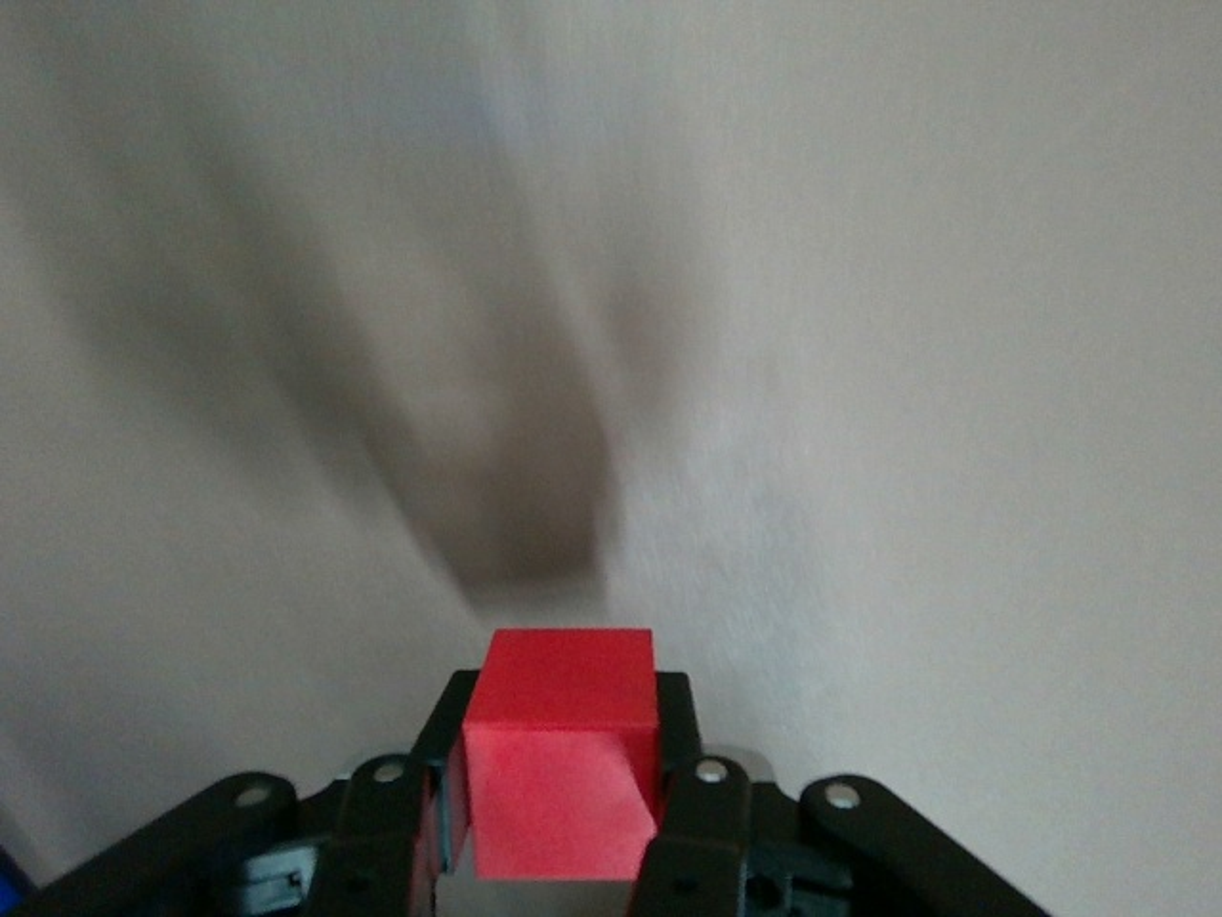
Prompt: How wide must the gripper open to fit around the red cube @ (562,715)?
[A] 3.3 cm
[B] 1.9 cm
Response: [A]

